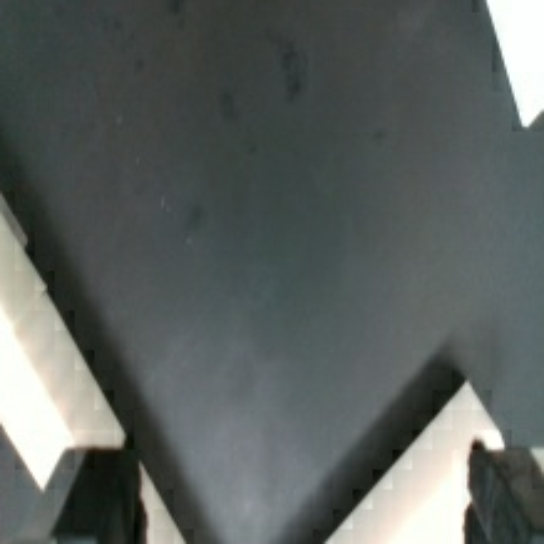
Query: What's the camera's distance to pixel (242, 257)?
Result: 192 mm, roughly.
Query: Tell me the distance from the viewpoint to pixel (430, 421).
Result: Somewhere near 210 mm.
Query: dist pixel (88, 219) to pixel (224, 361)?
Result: I'd say 75 mm.
